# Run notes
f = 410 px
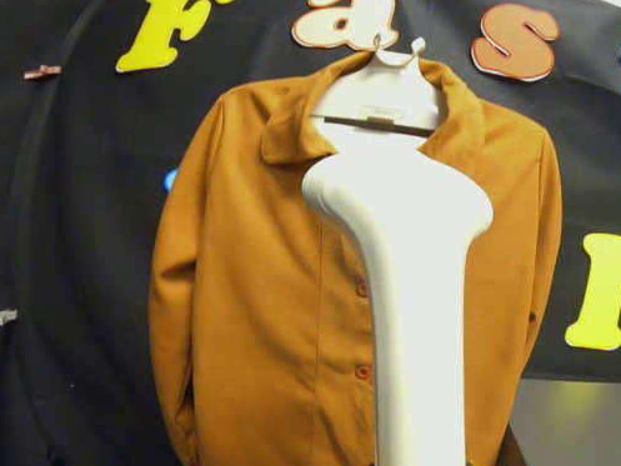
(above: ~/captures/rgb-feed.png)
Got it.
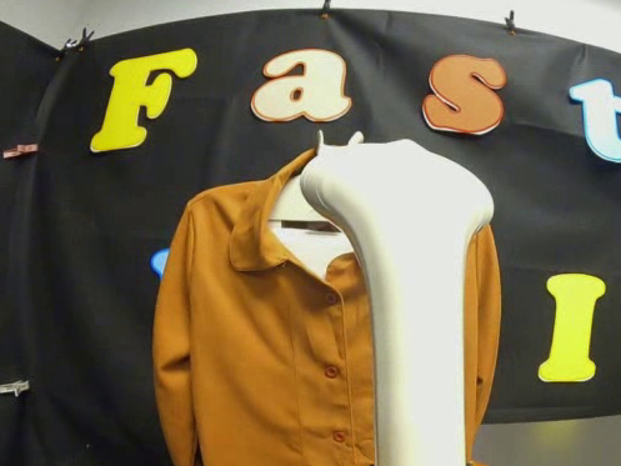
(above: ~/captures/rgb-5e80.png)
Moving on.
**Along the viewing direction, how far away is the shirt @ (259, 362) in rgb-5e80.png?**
461 millimetres

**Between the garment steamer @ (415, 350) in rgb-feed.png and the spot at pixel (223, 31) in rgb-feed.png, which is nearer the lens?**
The garment steamer @ (415, 350) in rgb-feed.png

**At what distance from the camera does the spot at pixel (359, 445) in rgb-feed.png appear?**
376 millimetres

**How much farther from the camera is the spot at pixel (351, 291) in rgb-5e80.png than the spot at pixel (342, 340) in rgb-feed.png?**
66 millimetres

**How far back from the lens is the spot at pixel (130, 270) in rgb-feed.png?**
835 millimetres

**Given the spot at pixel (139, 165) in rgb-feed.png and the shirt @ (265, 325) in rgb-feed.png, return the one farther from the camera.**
The spot at pixel (139, 165) in rgb-feed.png

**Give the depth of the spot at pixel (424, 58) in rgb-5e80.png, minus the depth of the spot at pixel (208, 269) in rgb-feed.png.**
496 millimetres

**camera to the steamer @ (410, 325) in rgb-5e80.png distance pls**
119 millimetres

